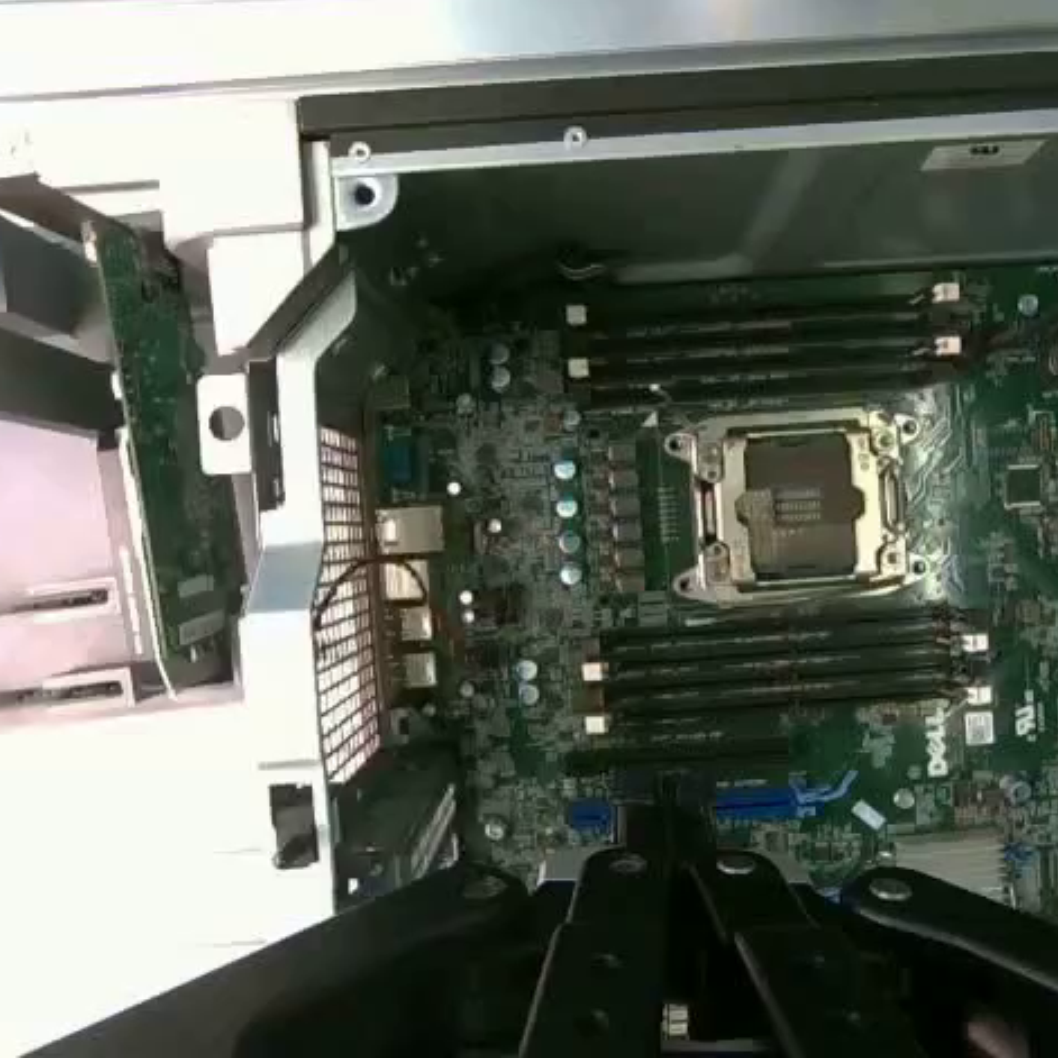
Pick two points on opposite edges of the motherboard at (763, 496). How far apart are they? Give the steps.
True span ≈ 23.1 cm
Opposite edges: (754, 281), (779, 855)
Apparent span = √((779 - 754)² + (855 - 281)²) = 575 px
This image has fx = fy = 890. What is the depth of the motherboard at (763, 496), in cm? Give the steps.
Distance = focal length × true span / apparent span = 890 × 23.1 / 575 = 35.8 cm
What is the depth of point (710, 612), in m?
0.355
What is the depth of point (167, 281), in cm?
32.0
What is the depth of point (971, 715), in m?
0.357
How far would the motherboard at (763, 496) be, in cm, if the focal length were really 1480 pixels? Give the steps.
Distance = focal length × true span / apparent span = 1480 × 23.1 / 575 = 59.5 cm
